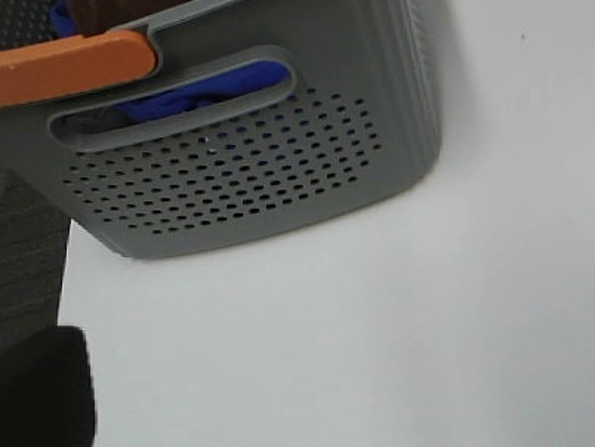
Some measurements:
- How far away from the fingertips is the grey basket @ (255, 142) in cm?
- 27.4 cm
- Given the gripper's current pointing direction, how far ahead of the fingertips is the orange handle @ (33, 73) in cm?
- 20.7 cm
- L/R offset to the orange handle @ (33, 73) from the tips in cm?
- left by 14.5 cm
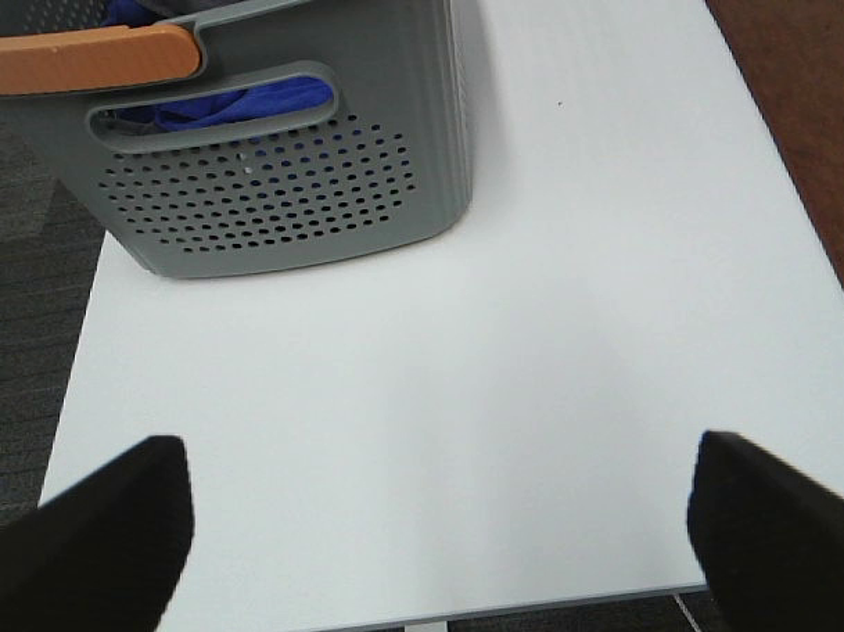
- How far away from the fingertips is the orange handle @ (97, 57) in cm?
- 25.9 cm
